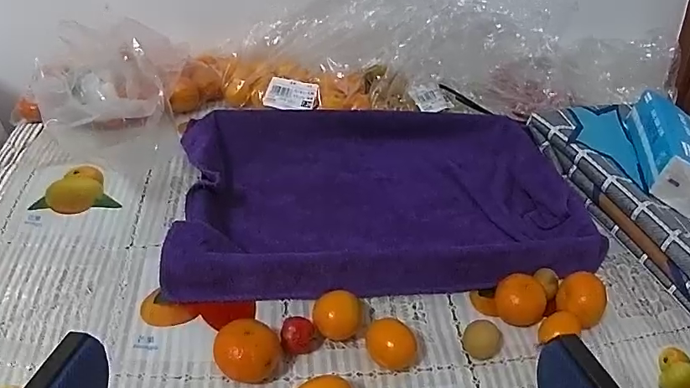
Measured across, the large orange @ (246, 348) comes to 0.042 m.
Depth-wise, of the purple towel and the red fruit @ (298, 333), the nearer is the red fruit.
Along the camera's viewing axis, the large orange @ (246, 348) is 0.297 m out.
